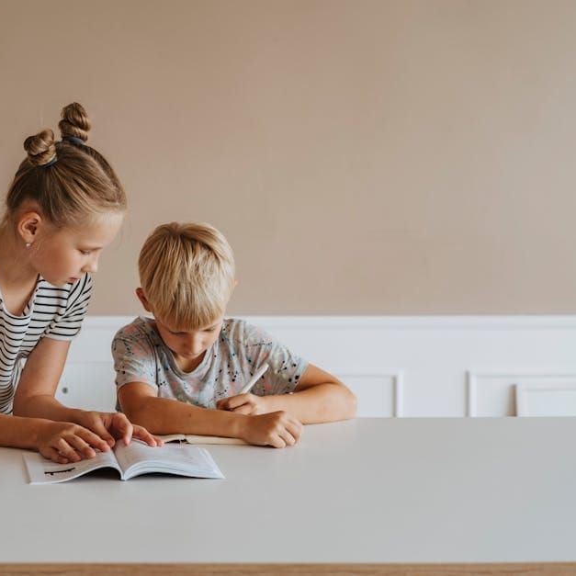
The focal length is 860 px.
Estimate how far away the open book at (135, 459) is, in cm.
130.3
